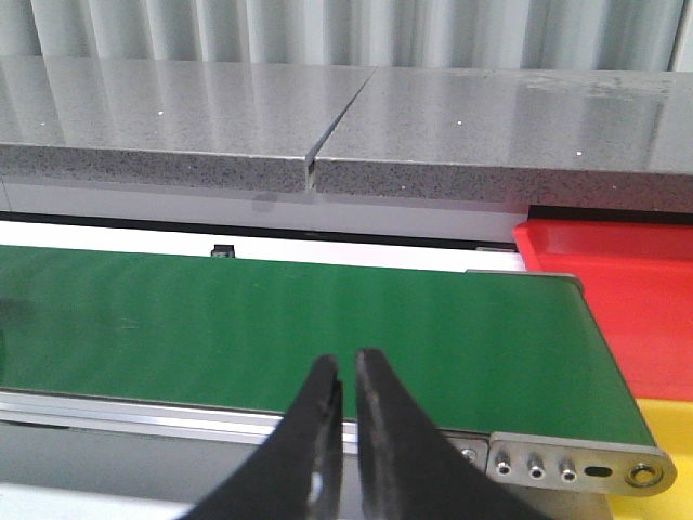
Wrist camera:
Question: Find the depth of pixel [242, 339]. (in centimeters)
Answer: approximately 31.0 cm

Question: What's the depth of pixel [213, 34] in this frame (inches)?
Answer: approximately 42.4 in

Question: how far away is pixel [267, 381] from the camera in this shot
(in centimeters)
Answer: approximately 27.9 cm

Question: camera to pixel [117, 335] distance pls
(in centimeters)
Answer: approximately 31.4 cm

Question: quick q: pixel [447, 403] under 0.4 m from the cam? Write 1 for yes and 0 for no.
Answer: 1

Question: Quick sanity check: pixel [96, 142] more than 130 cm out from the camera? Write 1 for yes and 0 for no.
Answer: 0

